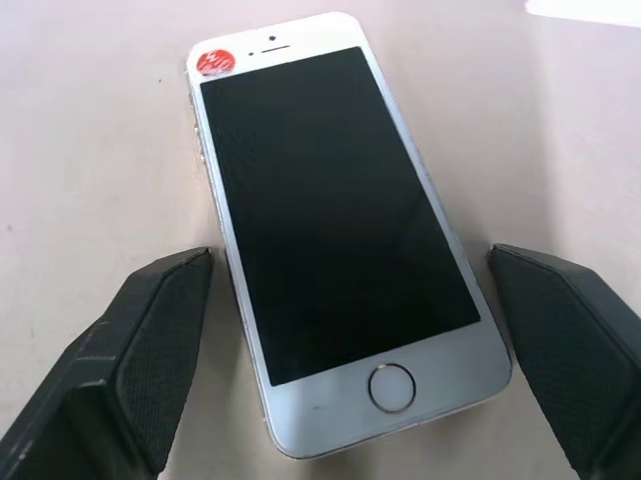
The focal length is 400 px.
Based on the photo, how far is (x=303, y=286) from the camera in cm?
9.1

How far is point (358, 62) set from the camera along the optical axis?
0.384ft

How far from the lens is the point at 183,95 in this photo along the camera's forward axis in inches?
4.79

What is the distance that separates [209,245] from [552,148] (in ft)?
0.332

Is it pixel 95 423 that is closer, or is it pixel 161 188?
pixel 95 423

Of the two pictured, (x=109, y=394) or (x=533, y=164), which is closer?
(x=109, y=394)

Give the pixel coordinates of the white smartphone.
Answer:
(337,240)

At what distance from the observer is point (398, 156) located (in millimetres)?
105

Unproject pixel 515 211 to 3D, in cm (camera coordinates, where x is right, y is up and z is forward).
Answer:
(5.3, 0.8, 10.8)

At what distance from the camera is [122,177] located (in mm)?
112

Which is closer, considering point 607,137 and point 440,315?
point 440,315

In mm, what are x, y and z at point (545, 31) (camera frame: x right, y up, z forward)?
(74, 70, 129)

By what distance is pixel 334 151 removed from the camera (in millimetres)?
106

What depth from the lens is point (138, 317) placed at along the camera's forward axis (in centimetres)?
6.4

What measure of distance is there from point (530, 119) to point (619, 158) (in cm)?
2.7

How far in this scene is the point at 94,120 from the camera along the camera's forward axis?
0.119 metres

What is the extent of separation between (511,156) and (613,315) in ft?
0.208
